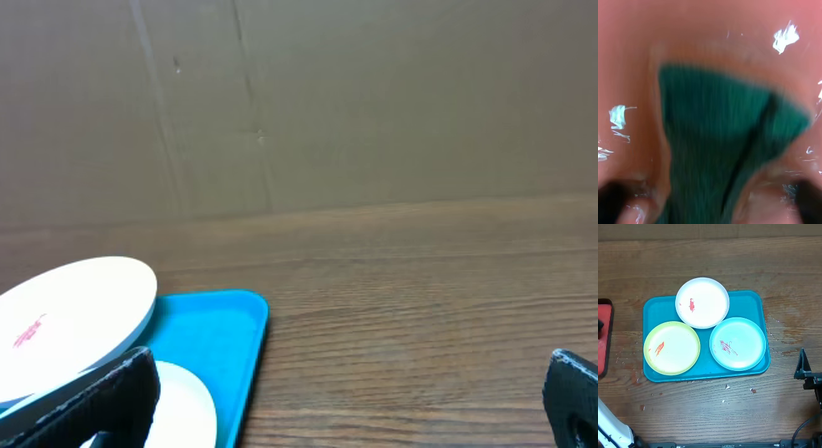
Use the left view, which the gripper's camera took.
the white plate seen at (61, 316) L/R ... Left
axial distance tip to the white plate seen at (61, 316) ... 26.3 centimetres
